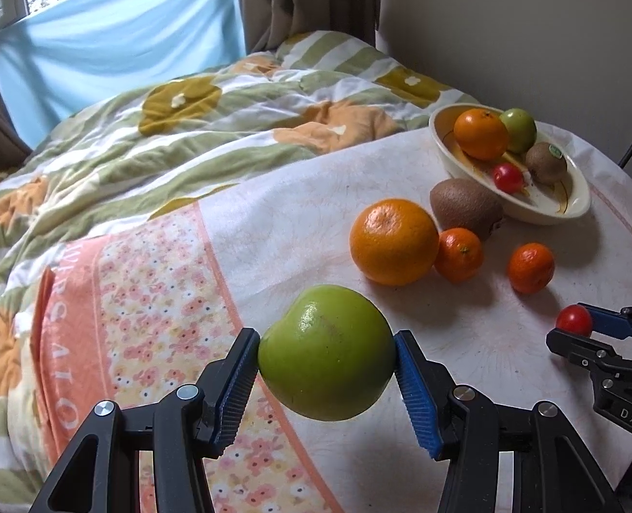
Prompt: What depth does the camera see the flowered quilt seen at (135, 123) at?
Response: approx. 67.9 centimetres

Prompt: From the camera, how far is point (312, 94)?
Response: approx. 70.4 centimetres

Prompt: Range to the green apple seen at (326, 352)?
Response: approx. 9.3 centimetres

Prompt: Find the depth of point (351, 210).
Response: approx. 24.1 centimetres

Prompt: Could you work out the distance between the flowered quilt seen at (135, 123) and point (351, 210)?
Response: approx. 78.3 centimetres

